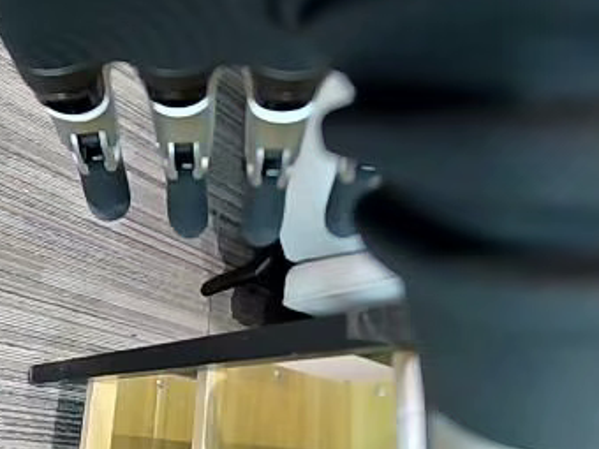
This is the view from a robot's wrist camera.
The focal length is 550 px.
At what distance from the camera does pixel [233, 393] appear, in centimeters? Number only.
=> 46.1
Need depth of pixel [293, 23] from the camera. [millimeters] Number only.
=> 67
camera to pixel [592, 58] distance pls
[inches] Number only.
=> 1.8
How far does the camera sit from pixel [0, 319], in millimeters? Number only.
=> 606
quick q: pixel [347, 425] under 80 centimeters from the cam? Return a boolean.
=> True
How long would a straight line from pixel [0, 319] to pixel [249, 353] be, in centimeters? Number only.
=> 38.2
